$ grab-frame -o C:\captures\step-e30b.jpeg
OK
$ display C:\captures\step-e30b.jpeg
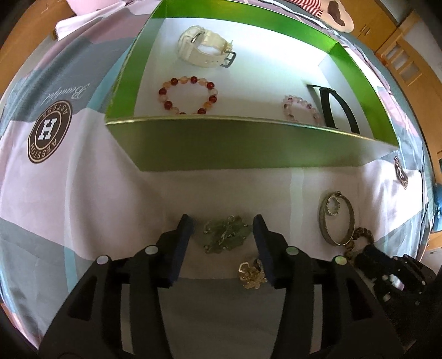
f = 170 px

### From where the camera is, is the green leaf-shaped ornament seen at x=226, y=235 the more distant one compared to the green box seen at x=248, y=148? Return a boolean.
true

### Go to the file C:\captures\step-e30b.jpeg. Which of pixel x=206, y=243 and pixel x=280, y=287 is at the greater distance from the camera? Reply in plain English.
Pixel x=206, y=243 is deeper.

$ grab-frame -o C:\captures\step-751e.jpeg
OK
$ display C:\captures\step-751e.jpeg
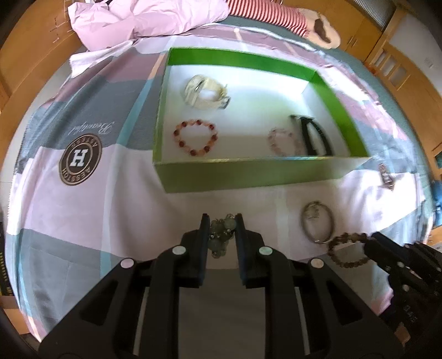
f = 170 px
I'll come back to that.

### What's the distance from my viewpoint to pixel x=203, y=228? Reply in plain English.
Roughly 10.1 centimeters.

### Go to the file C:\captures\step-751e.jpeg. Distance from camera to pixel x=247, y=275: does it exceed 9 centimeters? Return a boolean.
false

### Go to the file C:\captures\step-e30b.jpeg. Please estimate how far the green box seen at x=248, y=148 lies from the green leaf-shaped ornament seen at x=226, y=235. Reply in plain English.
Around 6.5 centimeters, point to point.

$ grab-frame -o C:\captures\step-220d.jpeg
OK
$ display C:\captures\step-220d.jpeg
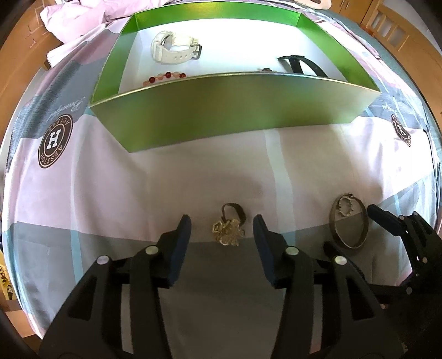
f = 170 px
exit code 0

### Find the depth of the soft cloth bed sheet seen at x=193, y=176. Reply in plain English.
I'd say 14.1 centimeters.

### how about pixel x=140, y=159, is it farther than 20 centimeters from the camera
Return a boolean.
false

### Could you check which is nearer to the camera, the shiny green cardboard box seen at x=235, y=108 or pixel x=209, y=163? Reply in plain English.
Pretty sure it's the shiny green cardboard box seen at x=235, y=108.

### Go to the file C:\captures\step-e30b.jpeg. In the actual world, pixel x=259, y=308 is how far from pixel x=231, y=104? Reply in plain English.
Close to 19.3 centimeters.

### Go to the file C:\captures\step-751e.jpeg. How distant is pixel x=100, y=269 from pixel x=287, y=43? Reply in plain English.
They're about 81.7 centimeters apart.

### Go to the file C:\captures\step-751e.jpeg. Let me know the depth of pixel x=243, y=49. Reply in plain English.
Approximately 36.8 centimeters.

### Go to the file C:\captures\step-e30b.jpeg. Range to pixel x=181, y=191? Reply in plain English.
The camera is 12.8 centimeters from pixel x=181, y=191.

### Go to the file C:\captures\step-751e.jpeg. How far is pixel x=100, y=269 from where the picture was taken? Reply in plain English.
I'd estimate 13.2 centimeters.

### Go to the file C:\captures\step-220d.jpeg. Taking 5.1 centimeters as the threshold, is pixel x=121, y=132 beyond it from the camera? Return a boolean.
true

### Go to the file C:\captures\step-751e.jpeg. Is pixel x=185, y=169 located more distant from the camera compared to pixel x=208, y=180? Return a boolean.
false

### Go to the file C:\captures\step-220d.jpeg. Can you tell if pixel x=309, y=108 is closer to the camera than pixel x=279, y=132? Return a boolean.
true

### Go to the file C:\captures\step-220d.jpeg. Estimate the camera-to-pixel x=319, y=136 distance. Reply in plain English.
Roughly 16.3 centimeters from the viewpoint.

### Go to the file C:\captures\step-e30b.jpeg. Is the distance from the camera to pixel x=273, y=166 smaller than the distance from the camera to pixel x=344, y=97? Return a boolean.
true

